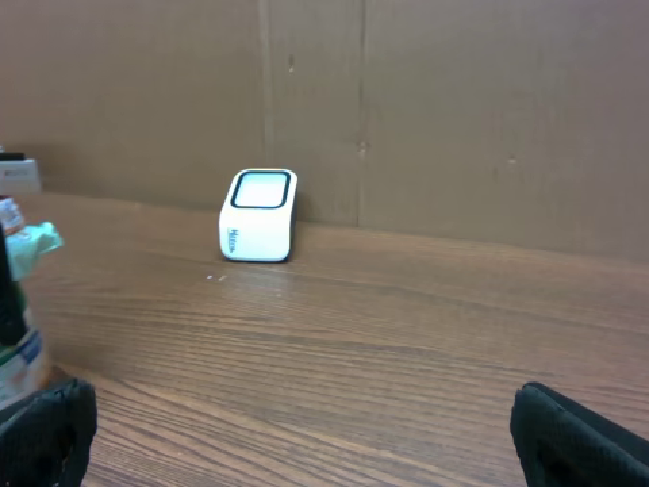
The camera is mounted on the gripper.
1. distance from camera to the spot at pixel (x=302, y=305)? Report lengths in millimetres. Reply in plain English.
The distance between the lens and the spot at pixel (x=302, y=305) is 467 mm.
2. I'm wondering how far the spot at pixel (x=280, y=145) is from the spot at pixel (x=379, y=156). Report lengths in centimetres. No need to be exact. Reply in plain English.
The spot at pixel (x=280, y=145) lies at a distance from the spot at pixel (x=379, y=156) of about 15 cm.
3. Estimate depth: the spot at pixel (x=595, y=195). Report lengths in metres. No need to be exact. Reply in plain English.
In camera coordinates, the spot at pixel (x=595, y=195) has a depth of 0.54 m.
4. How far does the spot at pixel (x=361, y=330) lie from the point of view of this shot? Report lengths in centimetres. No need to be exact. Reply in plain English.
The camera is separated from the spot at pixel (x=361, y=330) by 43 cm.
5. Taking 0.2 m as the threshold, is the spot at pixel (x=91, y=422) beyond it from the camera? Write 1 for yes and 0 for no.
0
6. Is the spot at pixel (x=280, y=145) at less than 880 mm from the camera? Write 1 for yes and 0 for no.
1
